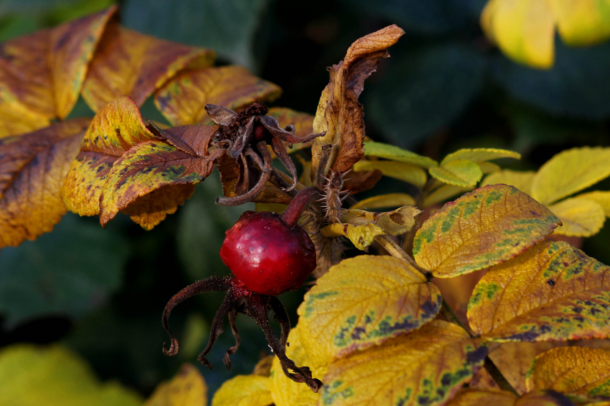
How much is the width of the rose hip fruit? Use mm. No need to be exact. 20 mm
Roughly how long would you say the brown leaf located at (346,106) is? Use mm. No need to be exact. 37 mm
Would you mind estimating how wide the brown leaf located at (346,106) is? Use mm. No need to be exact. 10 mm
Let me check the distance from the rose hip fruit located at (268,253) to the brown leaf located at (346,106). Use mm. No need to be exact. 36 mm
